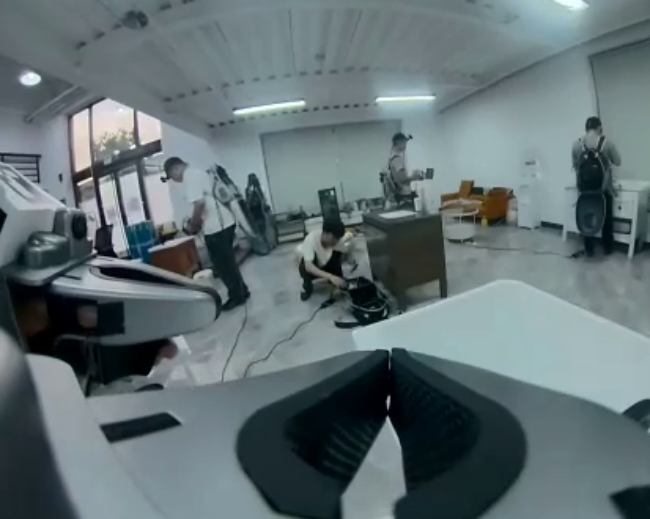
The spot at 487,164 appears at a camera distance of 386.7 centimeters.
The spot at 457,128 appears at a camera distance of 445.0 centimeters.
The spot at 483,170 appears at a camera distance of 401.7 centimeters.
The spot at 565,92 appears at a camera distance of 171.4 centimeters.
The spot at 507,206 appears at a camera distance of 340.4 centimeters.
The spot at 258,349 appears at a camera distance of 195.1 centimeters.
